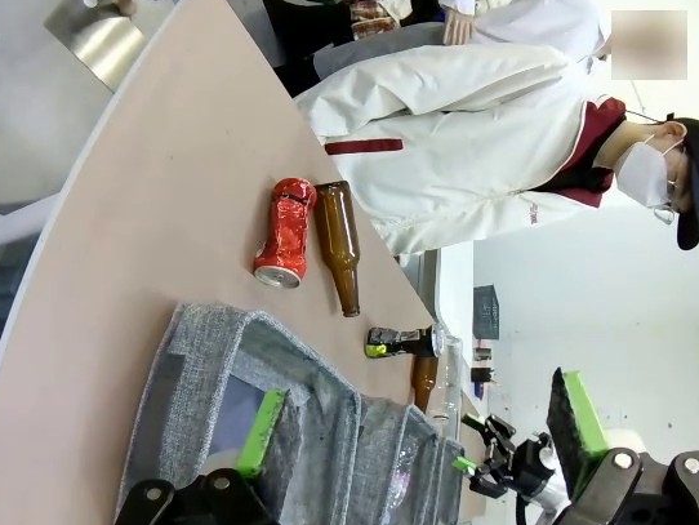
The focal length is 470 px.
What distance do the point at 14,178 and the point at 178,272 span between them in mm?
985

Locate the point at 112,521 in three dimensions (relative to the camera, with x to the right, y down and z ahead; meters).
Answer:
(-0.183, 0.201, 0.291)

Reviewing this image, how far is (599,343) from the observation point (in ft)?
11.05

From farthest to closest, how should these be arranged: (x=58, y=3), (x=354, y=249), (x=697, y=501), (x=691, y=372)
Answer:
(x=691, y=372) → (x=58, y=3) → (x=354, y=249) → (x=697, y=501)

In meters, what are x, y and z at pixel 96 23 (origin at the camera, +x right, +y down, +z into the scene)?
(-0.831, -0.792, 1.243)

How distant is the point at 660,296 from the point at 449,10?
2.79 meters

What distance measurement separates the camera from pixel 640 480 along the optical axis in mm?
87

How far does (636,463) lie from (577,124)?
0.85m

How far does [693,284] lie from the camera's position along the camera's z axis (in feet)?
8.64

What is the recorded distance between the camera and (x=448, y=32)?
1.13 meters

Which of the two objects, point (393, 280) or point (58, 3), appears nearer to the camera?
point (393, 280)

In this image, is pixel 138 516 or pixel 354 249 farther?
pixel 354 249

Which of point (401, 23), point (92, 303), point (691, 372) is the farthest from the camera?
point (691, 372)

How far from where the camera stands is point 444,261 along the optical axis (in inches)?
57.73

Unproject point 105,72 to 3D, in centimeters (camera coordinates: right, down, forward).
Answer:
(-79.3, -62.2, 129.5)

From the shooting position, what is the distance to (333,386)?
1.740 feet

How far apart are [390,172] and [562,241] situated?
2.09 m

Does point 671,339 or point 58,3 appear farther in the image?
point 671,339

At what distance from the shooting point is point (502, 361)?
3706mm

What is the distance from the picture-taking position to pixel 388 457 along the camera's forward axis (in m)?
0.58

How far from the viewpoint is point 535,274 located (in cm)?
294.5

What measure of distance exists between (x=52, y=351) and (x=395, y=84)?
697 millimetres

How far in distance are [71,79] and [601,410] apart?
3.83 meters
